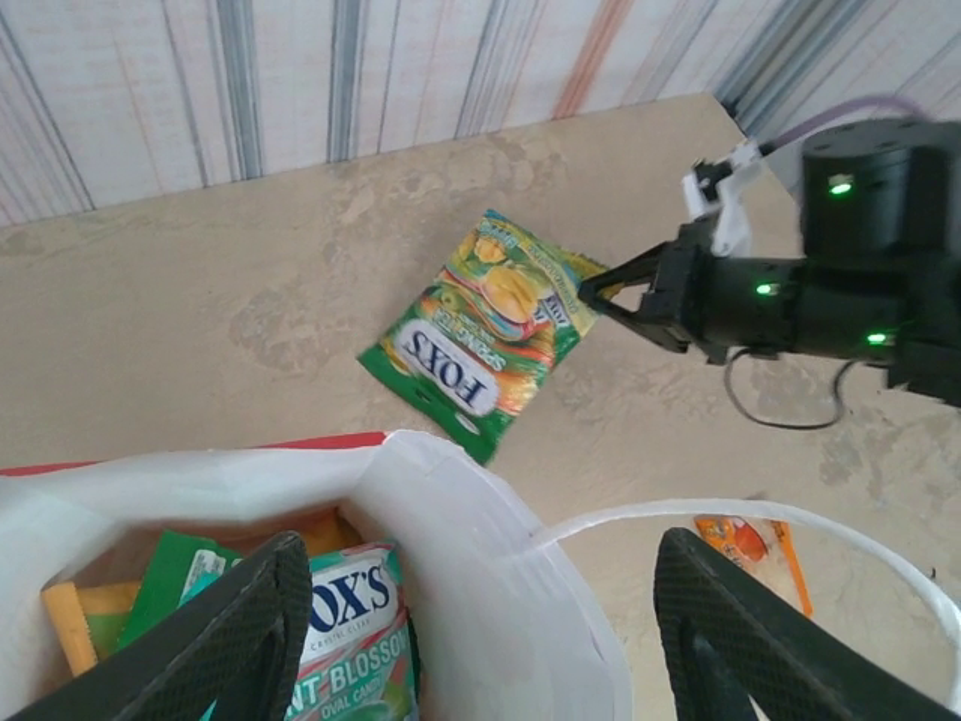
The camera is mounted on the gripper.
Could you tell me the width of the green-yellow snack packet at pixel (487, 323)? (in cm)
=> 16.3 cm
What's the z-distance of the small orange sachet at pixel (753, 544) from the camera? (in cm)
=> 47.9 cm
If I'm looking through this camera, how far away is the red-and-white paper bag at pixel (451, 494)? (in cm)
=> 22.2 cm
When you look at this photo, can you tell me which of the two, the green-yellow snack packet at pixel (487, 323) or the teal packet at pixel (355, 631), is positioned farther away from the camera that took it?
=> The green-yellow snack packet
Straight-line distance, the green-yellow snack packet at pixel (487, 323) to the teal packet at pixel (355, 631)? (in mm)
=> 245 mm
